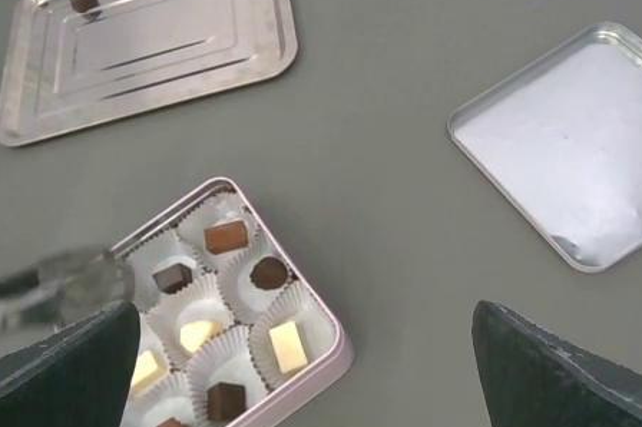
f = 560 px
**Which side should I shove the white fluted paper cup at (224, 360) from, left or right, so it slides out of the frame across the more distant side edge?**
left

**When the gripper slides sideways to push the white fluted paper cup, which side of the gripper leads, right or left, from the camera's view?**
left

